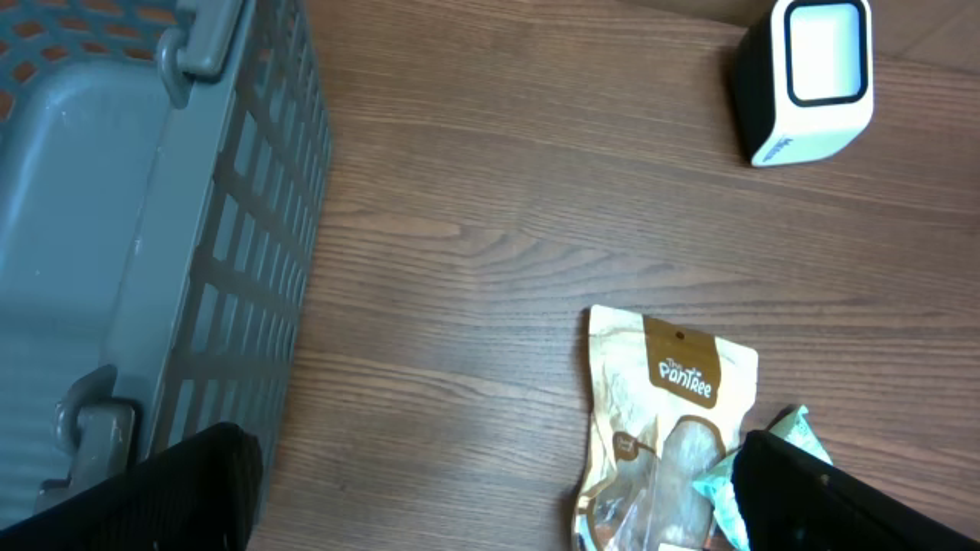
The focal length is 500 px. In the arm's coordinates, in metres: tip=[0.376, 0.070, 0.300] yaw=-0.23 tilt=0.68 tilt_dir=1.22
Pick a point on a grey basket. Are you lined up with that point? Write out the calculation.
Grey basket: pixel (186, 273)
Going straight down, the gripper lands at: (450, 404)
Gap right in the image ≈ -0.088 m
Gap up in the image ≈ 0.045 m
Image right, in the arm's axes = (cos(yaw), sin(yaw)) = (cos(-0.23), sin(-0.23)) = (0.974, -0.228)
Image up, in the arm's axes = (-sin(yaw), cos(yaw)) = (0.228, 0.974)
Move = gap right · image right + gap up · image up = -0.088 · (0.974, -0.228) + 0.045 · (0.228, 0.974) = (-0.075, 0.064) m
Target = tip + move = (0.376, 0.070) + (-0.075, 0.064) = (0.301, 0.134) m
Distance to move = √((-0.075)² + 0.064²) = 0.099 m
Lined up (within 0.02 m)? 0.099 ≥ 0.02, so no
